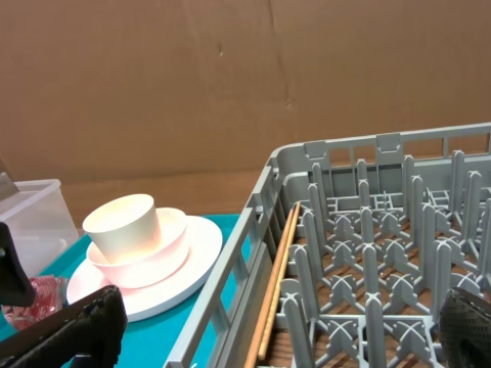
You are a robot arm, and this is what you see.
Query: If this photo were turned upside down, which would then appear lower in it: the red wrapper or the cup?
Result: the cup
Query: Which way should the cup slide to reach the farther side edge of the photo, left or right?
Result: right
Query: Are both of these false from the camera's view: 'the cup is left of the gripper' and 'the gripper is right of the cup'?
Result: no
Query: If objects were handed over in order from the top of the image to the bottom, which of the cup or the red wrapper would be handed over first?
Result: the cup
